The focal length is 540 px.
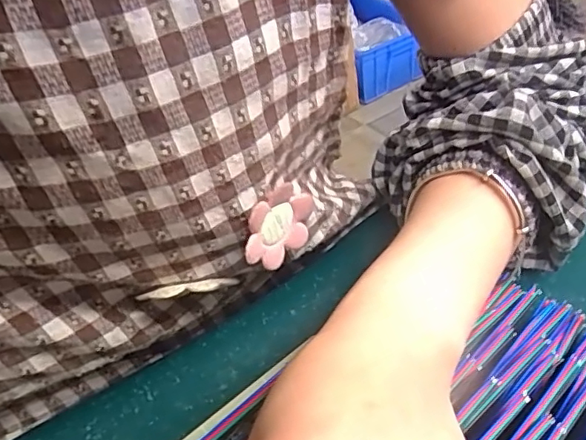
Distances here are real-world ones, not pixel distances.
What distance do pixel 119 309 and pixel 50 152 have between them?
3.47 inches

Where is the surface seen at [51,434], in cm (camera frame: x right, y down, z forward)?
(-10.1, 9.6, 26.0)

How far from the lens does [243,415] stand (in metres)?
0.235

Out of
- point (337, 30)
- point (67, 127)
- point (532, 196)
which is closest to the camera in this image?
point (67, 127)

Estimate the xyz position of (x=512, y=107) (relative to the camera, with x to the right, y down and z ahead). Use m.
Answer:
(0.103, -0.052, 0.248)

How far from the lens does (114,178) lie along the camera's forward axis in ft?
0.638

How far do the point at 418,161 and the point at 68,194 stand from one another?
163 millimetres

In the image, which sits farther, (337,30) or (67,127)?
(337,30)

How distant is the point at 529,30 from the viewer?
278 millimetres

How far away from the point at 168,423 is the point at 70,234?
0.324ft

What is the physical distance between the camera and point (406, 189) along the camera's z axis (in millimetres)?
303

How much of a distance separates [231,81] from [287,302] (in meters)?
0.132

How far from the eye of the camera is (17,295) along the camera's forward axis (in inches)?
9.17

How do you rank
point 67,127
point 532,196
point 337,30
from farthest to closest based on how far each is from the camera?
point 532,196 > point 337,30 > point 67,127

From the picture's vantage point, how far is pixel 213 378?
26.9cm

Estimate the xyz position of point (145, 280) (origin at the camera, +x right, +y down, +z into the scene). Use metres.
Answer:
(-0.054, 0.026, 0.234)

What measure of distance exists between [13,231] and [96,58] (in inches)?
2.57

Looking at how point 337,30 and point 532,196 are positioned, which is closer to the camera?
point 337,30

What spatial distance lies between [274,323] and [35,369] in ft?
0.330

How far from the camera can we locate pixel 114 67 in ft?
0.597

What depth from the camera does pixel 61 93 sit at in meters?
0.181

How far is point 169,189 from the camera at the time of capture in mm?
201
